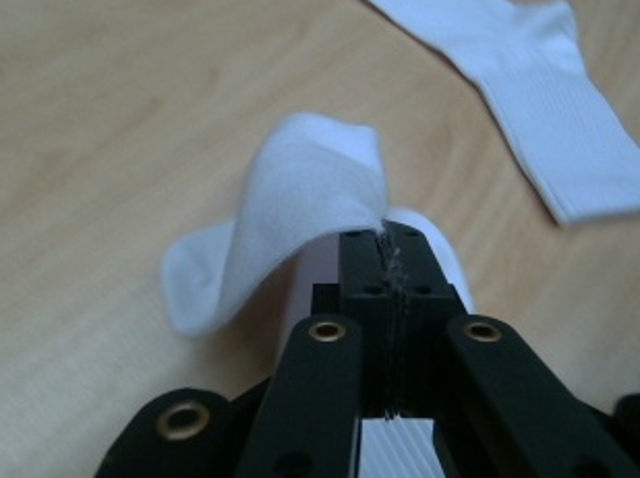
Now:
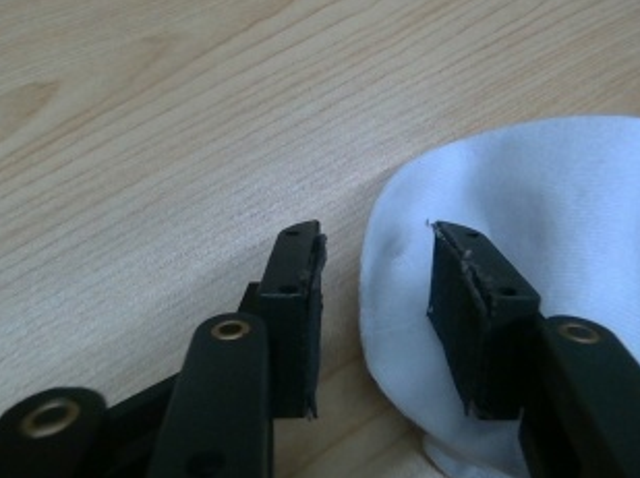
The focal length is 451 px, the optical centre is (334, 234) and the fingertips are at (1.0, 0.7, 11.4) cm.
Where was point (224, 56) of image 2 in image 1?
[104, 159]
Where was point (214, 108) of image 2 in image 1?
[98, 199]
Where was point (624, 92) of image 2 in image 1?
[411, 144]
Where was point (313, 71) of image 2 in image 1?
[176, 163]
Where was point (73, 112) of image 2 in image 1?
out of view
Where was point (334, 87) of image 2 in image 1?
[191, 175]
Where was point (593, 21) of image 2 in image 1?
[386, 95]
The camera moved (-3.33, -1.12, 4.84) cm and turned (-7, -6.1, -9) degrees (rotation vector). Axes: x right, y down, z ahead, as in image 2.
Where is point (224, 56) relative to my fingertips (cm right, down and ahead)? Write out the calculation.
Same point in image 1: (104, 159)
Lens distortion: small
Corrected for the turn = (104, 159) rotated by (7, 6.1, 9) degrees = (174, 75)
Parallax in x = 174 - 224 = -50 px
Pixels from centre = 174 - 334 = -160 px
Depth = (focal length · move right - pixels from centre · move ahead) / parallax = (451 · (-3.33) - (-160) · 4.84) / (-50) = (-1501.83 - (-774.4)) / (-50) = -727.43 / (-50) = 14.5 cm
Right of the camera = (x - centre x) · depth / focal length = (224 - 334) · 14.5 / 451 = -3.5 cm
Down from the camera = (y - centre y) · depth / focal length = (56 - 234) · 14.5 / 451 = -5.7 cm
Offset = (right, down, depth) - fingertips = (-3.5, -5.7, 14.5) - (1.0, 0.7, 11.4) = (-4.5, -6.4, 3.1) cm
Between the fingers? no
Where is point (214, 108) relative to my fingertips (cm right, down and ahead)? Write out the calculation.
Same point in image 1: (98, 199)
Lens distortion: small
Corrected for the turn = (98, 199) rotated by (7, 6.1, 9) degrees = (164, 114)
Parallax in x = 164 - 214 = -50 px
Pixels from centre = 164 - 334 = -170 px
Depth = (focal length · move right - pixels from centre · move ahead) / parallax = (451 · (-3.33) - (-170) · 4.84) / (-50) = (-1501.83 - (-822.8)) / (-50) = -679.03 / (-50) = 13.6 cm
Right of the camera = (x - centre x) · depth / focal length = (214 - 334) · 13.6 / 451 = -3.6 cm
Down from the camera = (y - centre y) · depth / focal length = (108 - 234) · 13.6 / 451 = -3.8 cm
Offset = (right, down, depth) - fingertips = (-3.6, -3.8, 13.6) - (1.0, 0.7, 11.4) = (-4.6, -4.5, 2.2) cm
Between the fingers? no
